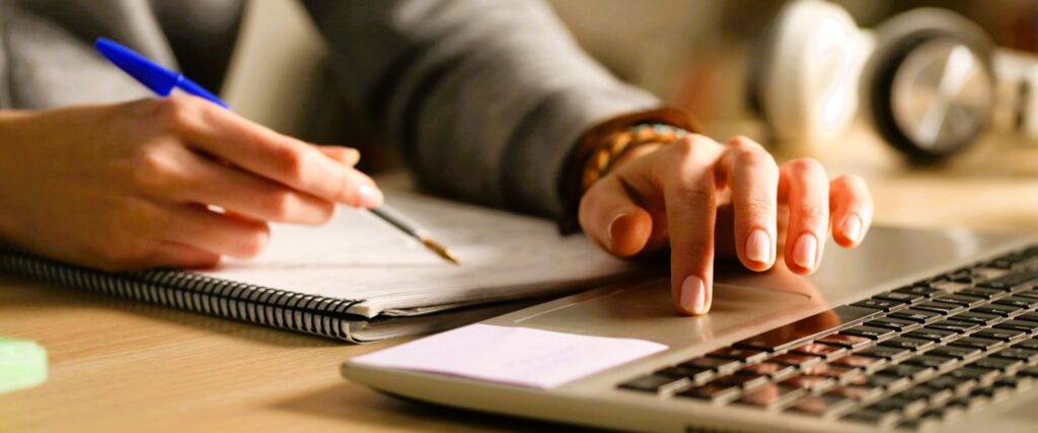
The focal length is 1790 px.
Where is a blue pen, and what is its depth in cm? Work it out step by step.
Pixel: (190, 87)
Opposite edges: (99, 41), (458, 262)
Size in pixels = sqrt((458 - 99)**2 + (262 - 41)**2) = 422 px
True size ~ 15.2 cm
Distance = focal length * true size / size in pixels = 1790 * 15.2 / 422 = 64.5 cm
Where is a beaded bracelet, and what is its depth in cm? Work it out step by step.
Pixel: (623, 146)
Opposite edges: (580, 177), (671, 125)
Size in pixels = sqrt((671 - 580)**2 + (177 - 125)**2) = 105 px
True size ~ 4.3 cm
Distance = focal length * true size / size in pixels = 1790 * 4.3 / 105 = 73.3 cm
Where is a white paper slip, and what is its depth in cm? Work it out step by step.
Pixel: (512, 354)
Opposite edges: (350, 360), (664, 348)
Size in pixels = sqrt((664 - 350)**2 + (360 - 348)**2) = 314 px
True size ~ 8.8 cm
Distance = focal length * true size / size in pixels = 1790 * 8.8 / 314 = 50.2 cm
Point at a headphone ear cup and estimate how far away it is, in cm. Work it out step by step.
Pixel: (897, 56)
Opposite edges: (897, 147), (939, 8)
Size in pixels = sqrt((939 - 897)**2 + (147 - 8)**2) = 145 px
True size ~ 7.9 cm
Distance = focal length * true size / size in pixels = 1790 * 7.9 / 145 = 97.5 cm
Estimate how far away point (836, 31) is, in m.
1.017
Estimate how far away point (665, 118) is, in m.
0.739
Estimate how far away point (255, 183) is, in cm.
62.5
